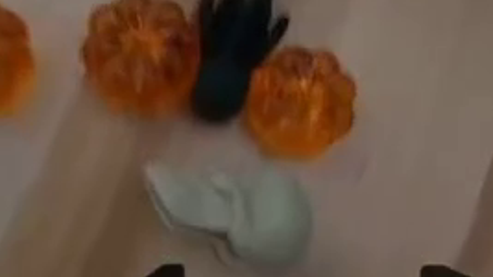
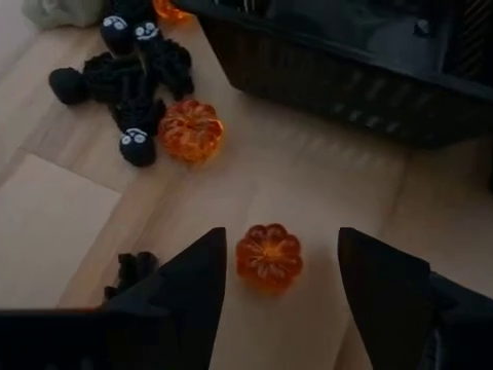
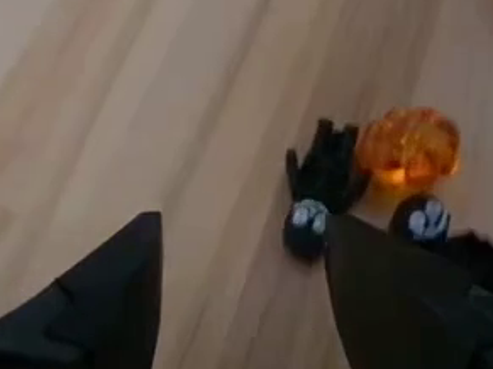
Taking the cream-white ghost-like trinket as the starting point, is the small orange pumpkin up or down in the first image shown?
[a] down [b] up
b
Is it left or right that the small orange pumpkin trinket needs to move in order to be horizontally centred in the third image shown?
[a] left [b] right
a
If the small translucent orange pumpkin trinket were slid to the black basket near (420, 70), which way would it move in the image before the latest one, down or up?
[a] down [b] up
b
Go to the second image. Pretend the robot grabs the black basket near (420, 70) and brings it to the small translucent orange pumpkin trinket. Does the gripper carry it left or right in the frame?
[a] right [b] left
b
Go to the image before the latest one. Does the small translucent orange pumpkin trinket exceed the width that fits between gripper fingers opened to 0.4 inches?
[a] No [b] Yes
b
